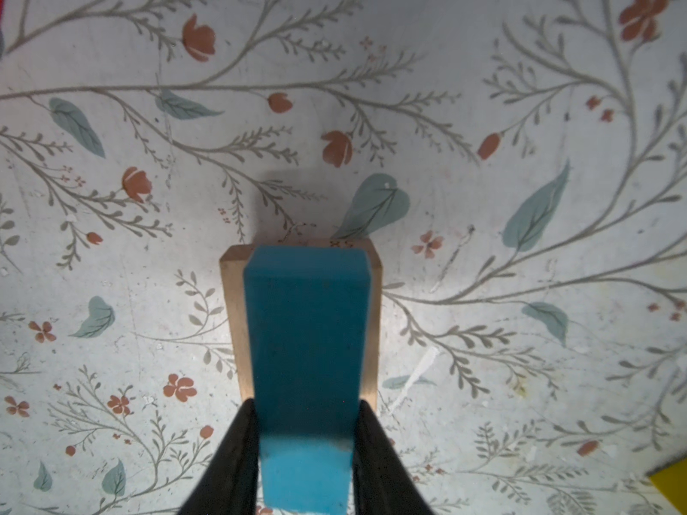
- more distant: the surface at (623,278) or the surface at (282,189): The surface at (623,278)
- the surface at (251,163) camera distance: 0.103 m
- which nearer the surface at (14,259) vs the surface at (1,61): The surface at (1,61)
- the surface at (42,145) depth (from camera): 0.094 m
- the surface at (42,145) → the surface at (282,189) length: 0.091 m
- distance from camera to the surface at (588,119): 0.107 m
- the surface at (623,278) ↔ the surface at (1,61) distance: 0.242 m
